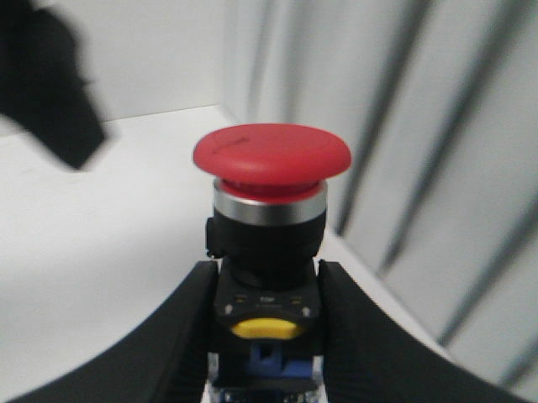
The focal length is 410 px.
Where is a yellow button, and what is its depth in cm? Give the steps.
Position in the image: (261, 327)
Endpoints: (232, 327), (303, 329)
Size in the image = √((303 - 232)² + (329 - 327)²) = 71 px
Physical size ≈ 1.4 cm
Depth = focal length · physical size / size in the image = 410 · 1.4 / 71 = 8.1 cm
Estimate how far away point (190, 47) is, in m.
0.802
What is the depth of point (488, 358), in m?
0.486
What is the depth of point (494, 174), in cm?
40.7
